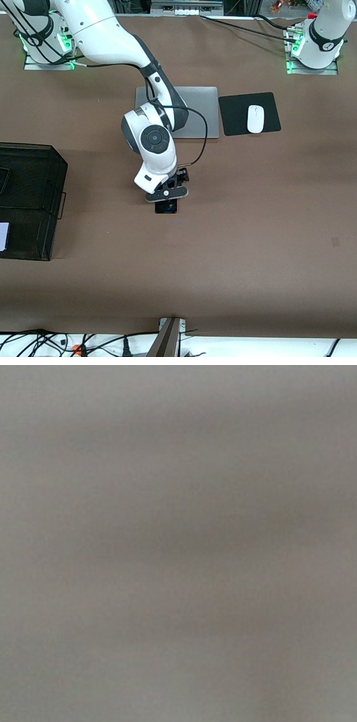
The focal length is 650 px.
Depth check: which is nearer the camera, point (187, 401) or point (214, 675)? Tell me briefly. Point (187, 401).
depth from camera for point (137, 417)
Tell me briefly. I'd estimate 57.1 centimetres.
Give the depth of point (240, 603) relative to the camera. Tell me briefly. That's 63.7 centimetres.
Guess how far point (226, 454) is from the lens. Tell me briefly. Close to 57.9 centimetres.
